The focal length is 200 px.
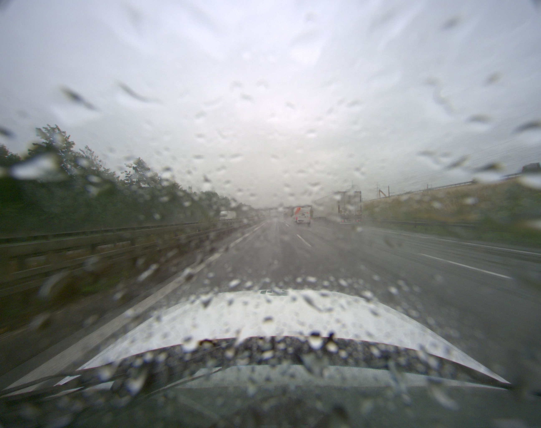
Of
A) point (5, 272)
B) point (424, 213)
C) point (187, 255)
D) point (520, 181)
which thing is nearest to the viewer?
point (5, 272)

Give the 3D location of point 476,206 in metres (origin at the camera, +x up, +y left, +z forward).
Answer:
(0.53, -17.46, 17.47)

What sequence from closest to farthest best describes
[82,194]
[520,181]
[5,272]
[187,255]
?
[5,272], [187,255], [520,181], [82,194]

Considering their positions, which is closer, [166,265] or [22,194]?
[166,265]

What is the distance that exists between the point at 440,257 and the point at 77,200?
40748 mm

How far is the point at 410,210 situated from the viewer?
25859mm

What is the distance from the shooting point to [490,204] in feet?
53.8

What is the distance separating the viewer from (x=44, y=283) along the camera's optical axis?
11.3 feet

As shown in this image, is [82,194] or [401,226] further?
[82,194]

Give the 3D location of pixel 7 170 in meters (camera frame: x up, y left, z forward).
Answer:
(4.85, 30.74, 23.32)

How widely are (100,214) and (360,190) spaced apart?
1586 inches

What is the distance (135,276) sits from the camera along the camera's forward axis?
5.35 meters

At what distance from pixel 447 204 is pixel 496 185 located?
12.9 feet

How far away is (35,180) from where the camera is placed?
85.5 feet

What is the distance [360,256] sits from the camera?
2102 centimetres

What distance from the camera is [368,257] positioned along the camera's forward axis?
62.6 feet

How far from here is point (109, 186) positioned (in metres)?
39.8

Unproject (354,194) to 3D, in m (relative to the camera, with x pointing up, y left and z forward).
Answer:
(1.95, -8.52, 21.55)

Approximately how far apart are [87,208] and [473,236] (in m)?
43.9

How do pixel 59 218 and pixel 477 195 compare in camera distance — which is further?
pixel 59 218

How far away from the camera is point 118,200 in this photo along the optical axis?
36519 mm

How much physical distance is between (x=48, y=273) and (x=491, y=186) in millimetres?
29446

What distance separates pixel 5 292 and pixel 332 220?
21.6 m
